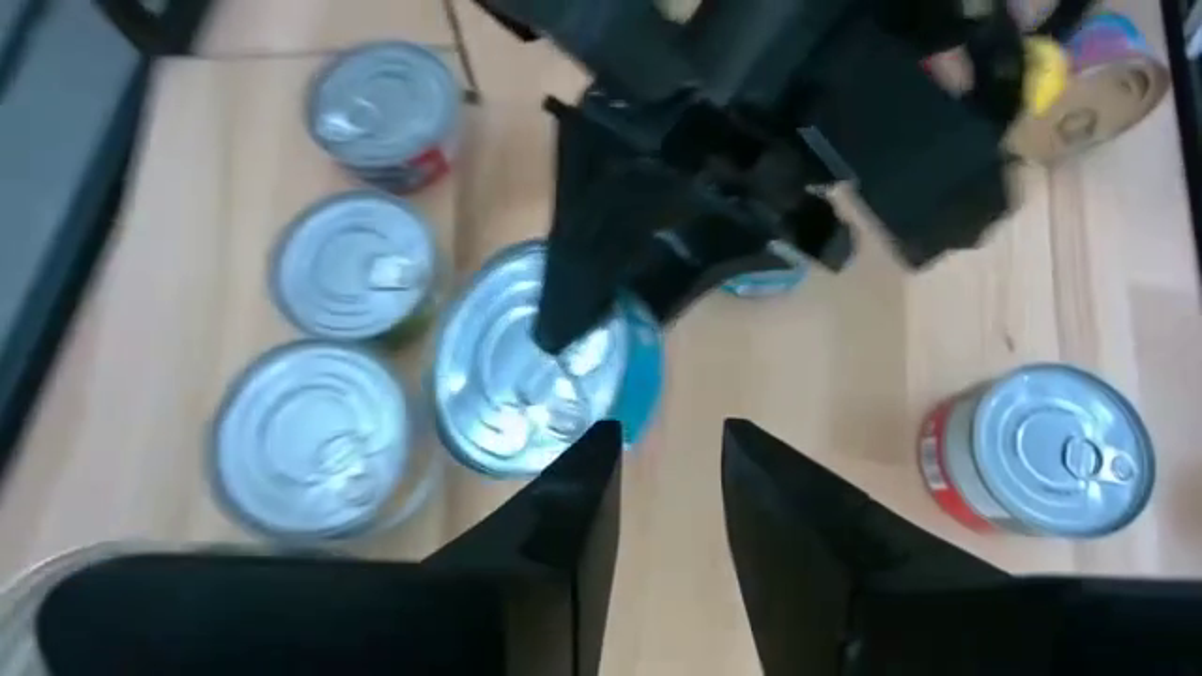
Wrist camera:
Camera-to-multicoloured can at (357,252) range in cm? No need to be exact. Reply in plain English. Seen from the camera, the multicoloured can at (357,252) lies at a depth of 31 centimetres.
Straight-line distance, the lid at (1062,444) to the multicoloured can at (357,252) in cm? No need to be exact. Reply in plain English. The direct distance between the lid at (1062,444) and the multicoloured can at (357,252) works out to 37 centimetres.
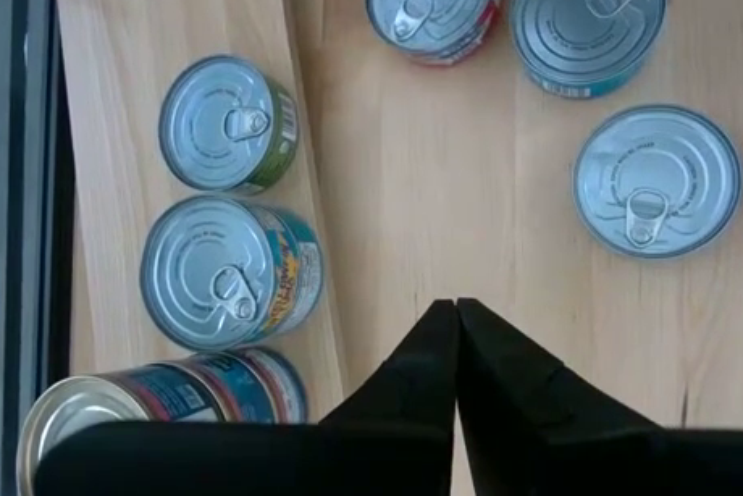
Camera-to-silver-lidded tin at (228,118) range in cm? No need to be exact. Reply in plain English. Seen from the camera, the silver-lidded tin at (228,118) lies at a depth of 32 centimetres.
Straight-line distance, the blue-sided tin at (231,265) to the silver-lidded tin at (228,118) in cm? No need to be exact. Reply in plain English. The direct distance between the blue-sided tin at (231,265) and the silver-lidded tin at (228,118) works out to 10 centimetres.
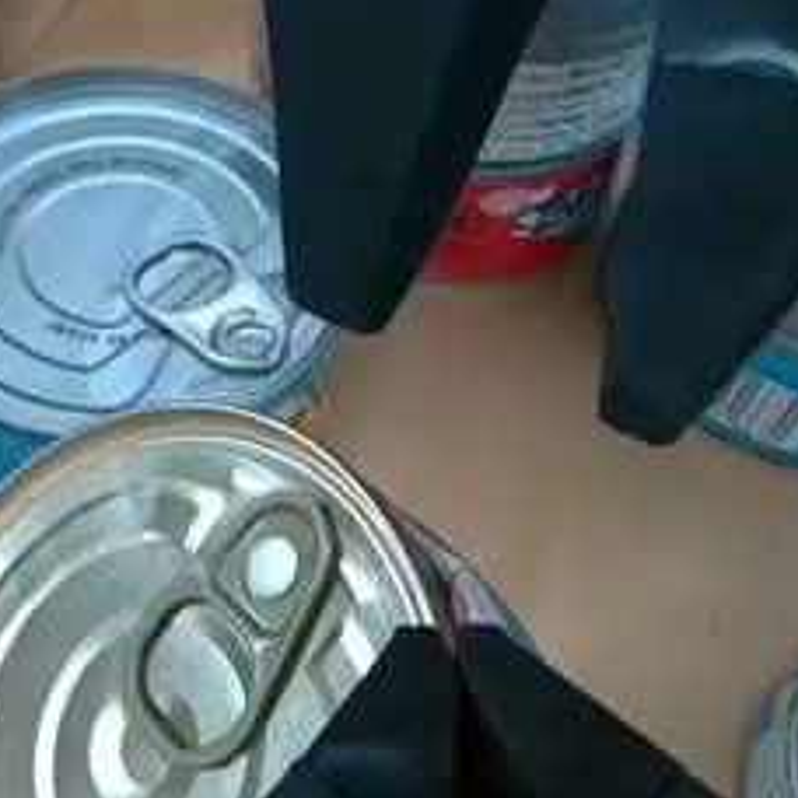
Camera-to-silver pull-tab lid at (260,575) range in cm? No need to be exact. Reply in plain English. Seen from the camera, the silver pull-tab lid at (260,575) lies at a depth of 13 centimetres.
